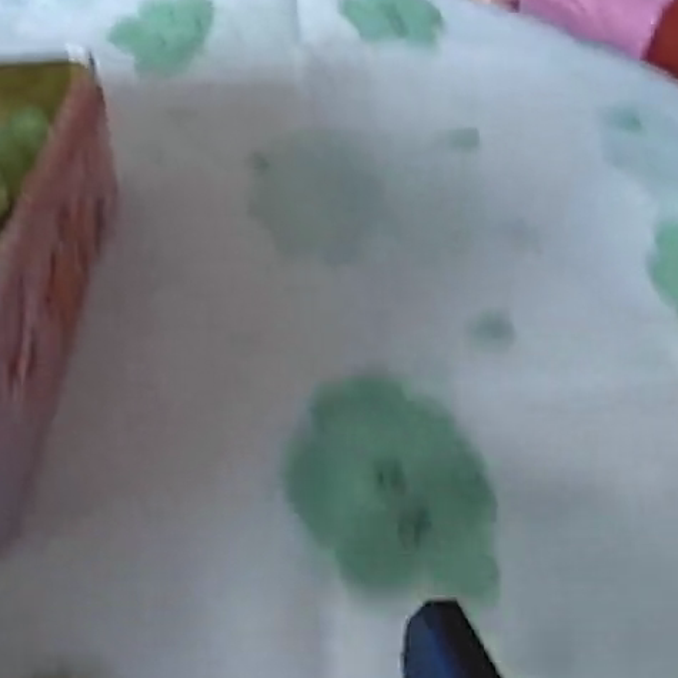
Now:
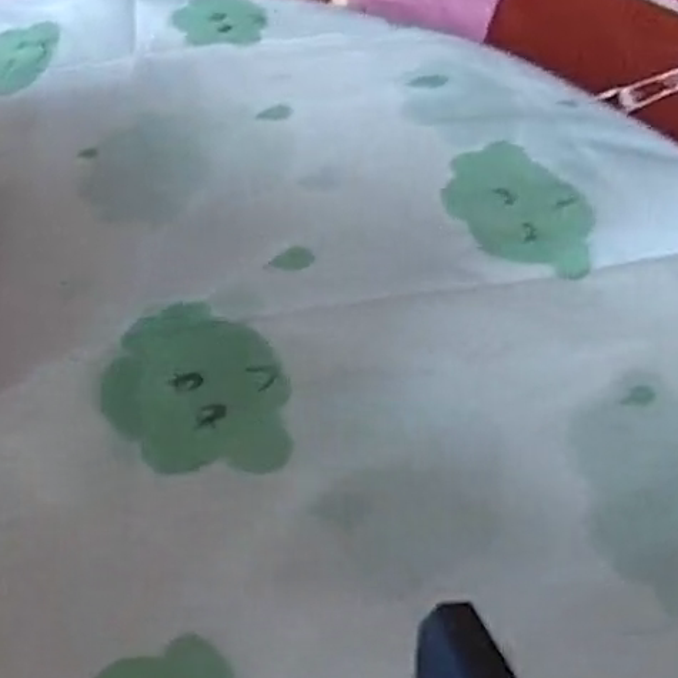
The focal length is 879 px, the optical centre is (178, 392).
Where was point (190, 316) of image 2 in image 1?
[381, 390]
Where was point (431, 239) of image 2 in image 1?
[639, 325]
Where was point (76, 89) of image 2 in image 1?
[238, 82]
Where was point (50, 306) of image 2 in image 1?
[223, 357]
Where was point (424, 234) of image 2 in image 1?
[631, 318]
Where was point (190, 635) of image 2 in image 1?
out of view
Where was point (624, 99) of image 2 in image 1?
out of view
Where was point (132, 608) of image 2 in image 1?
out of view
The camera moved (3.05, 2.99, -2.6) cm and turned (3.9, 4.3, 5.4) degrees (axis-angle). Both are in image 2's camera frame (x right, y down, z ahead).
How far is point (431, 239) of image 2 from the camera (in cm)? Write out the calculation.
Same point in image 1: (639, 325)
Lens distortion: too large to triangulate
Depth by eye ≈ 24.1 cm
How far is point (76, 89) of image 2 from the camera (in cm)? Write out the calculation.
Same point in image 1: (238, 82)
Lens distortion: too large to triangulate
Depth by eye ≈ 34.3 cm
